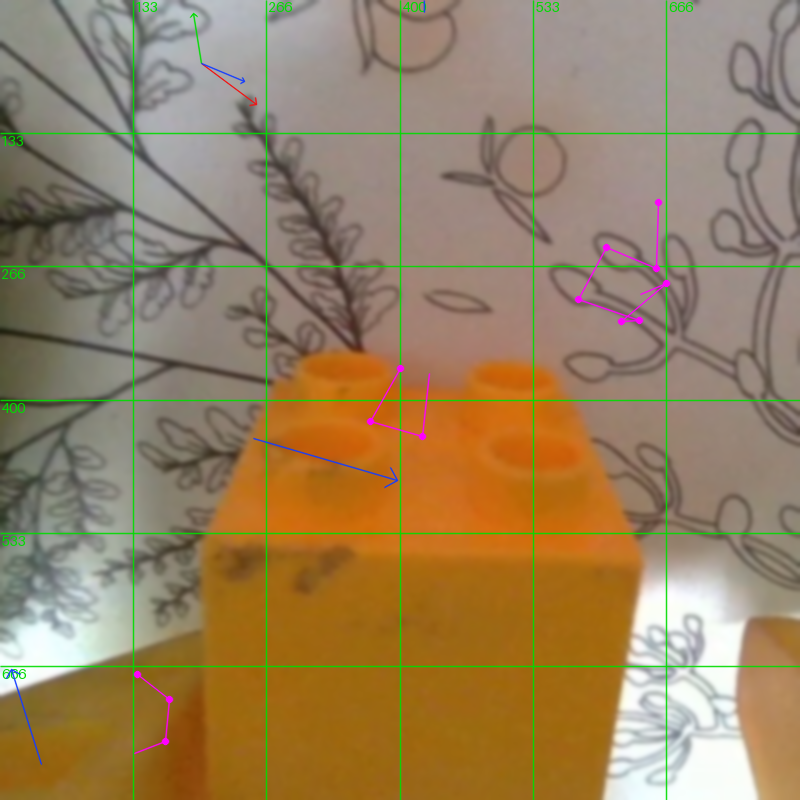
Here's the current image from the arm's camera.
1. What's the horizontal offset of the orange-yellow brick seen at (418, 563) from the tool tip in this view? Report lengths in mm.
Left by 7 mm
